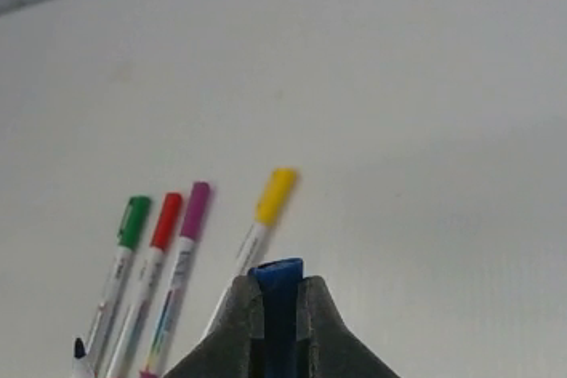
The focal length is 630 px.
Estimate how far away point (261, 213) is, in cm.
40.7
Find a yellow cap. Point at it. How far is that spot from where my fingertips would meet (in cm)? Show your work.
Where the fingertips would meet: at (282, 291), depth: about 15.0 cm
Yellow cap: at (282, 180), depth: about 41.1 cm
Ahead = object depth - fingertip depth = 41.1 - 15.0 = 26.1 cm
Right of the fingertips: about -0.2 cm
Down from the fingertips: about -4.5 cm
Total distance = sqrt(ahead^2 + right^2 + down^2) = sqrt(26.1^2 + (-0.2)^2 + (-4.5)^2) = 26.5 cm
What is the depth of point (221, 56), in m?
0.498
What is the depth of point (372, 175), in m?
0.393
